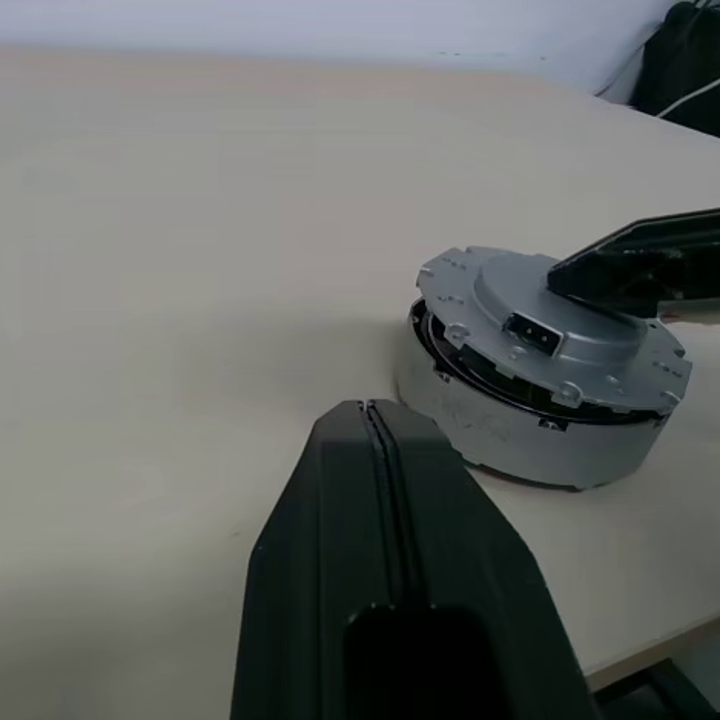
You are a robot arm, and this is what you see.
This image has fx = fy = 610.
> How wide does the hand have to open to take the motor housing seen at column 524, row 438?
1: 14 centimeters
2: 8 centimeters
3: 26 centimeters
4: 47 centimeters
2: 8 centimeters
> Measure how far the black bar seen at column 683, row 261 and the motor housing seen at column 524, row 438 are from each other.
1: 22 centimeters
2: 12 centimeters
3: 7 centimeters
3: 7 centimeters
